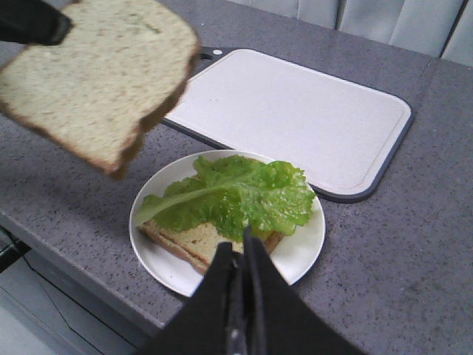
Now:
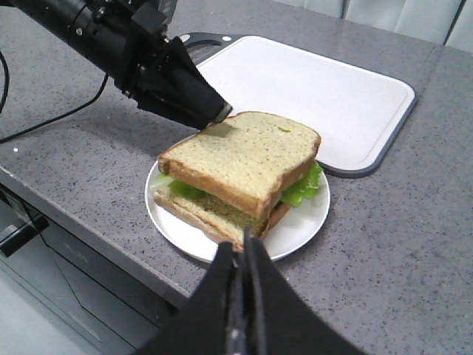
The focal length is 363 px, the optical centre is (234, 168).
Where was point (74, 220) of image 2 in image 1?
[54, 252]
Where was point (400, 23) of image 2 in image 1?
[396, 34]
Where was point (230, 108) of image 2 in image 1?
moved
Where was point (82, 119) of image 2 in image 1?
hidden
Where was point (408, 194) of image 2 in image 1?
[406, 220]
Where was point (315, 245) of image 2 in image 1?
[310, 278]
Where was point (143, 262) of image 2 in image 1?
[127, 299]
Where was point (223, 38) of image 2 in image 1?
[214, 51]
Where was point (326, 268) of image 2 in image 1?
[322, 304]
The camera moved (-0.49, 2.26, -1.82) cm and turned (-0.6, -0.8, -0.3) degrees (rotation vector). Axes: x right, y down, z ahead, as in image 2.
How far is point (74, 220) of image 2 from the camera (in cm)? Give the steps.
Same point in image 1: (54, 252)
Lens distortion: small
Corrected for the turn = (54, 252) rotated by (0.6, 0.8, 0.3) degrees = (60, 247)
Parallax in y = 247 - 220 = 27 px
Pixels from centre = 247 - 168 = 79 px
Depth = (focal length · move down - pixels from centre · move ahead) / parallax = (363 · 2.26 - 79 · (-1.82)) / 27 = (820.38 - (-143.78)) / 27 = 964.16 / 27 = 35.7 cm
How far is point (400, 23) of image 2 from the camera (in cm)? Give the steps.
Same point in image 1: (396, 34)
Lens distortion: small
Corrected for the turn = (396, 34) rotated by (0.6, 0.8, 0.3) degrees = (403, 30)
Parallax in y = 30 - 23 = 7 px, too small to triangulate
Depth ≈ 68.6 cm
